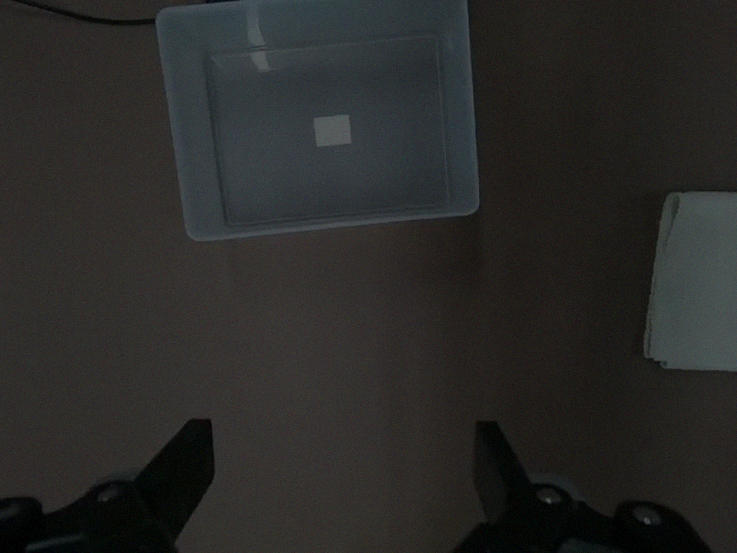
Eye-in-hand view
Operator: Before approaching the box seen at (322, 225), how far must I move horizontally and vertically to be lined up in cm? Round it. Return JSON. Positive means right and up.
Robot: {"right_cm": -5, "up_cm": 7}
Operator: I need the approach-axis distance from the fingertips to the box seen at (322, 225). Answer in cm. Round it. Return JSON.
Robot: {"result_cm": 35}
